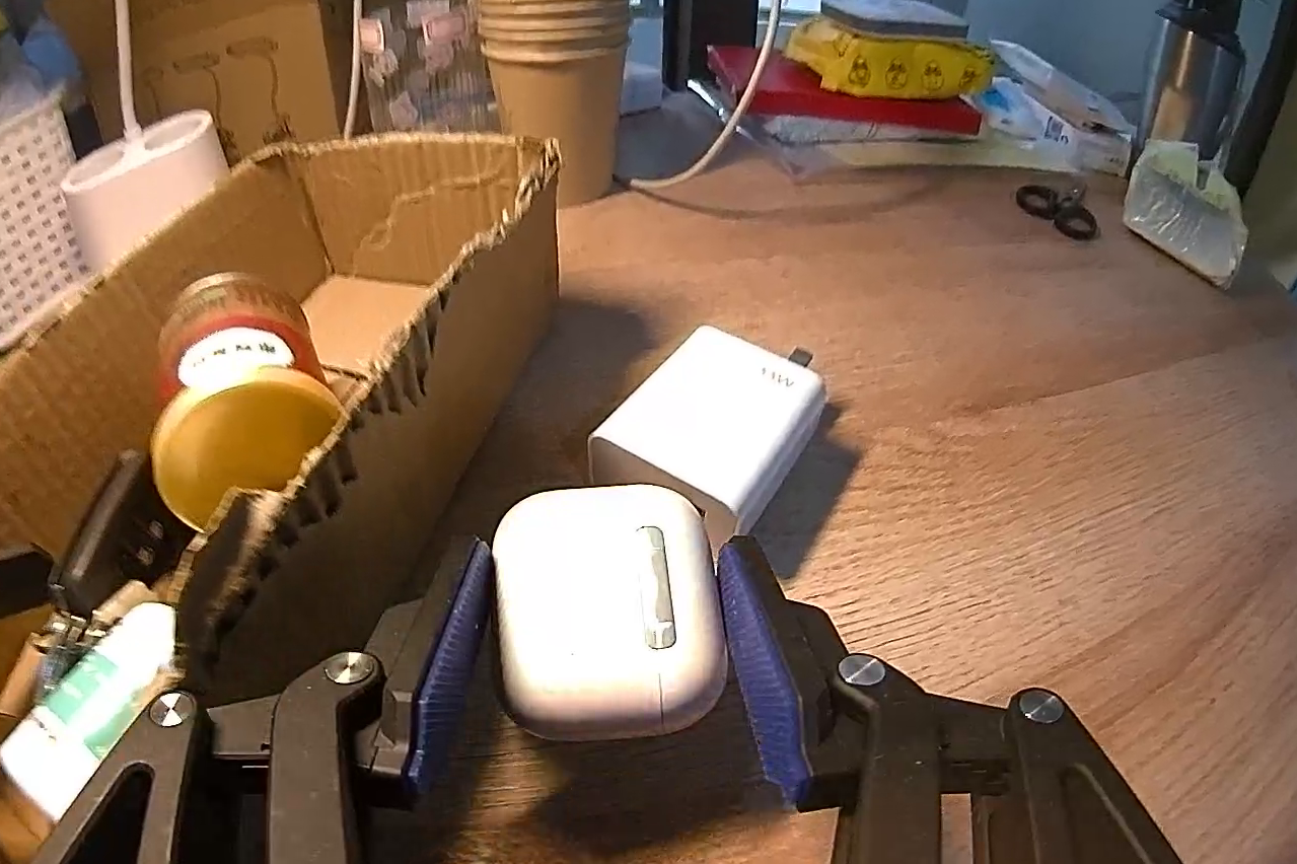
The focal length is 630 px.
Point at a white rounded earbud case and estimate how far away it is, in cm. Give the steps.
Position in the image: (608, 621)
Opposite edges: (495, 622), (718, 602)
Size in the image = √((718 - 495)² + (622 - 602)²) = 224 px
Actual size ≈ 4.0 cm
Depth = focal length · actual size / size in the image = 630 · 4.0 / 224 = 11.2 cm
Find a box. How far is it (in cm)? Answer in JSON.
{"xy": [225, 3], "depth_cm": 22.4}
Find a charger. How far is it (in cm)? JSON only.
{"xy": [715, 429], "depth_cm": 16.0}
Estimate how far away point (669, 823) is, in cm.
11.2
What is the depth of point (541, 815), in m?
0.11
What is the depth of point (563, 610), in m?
0.10
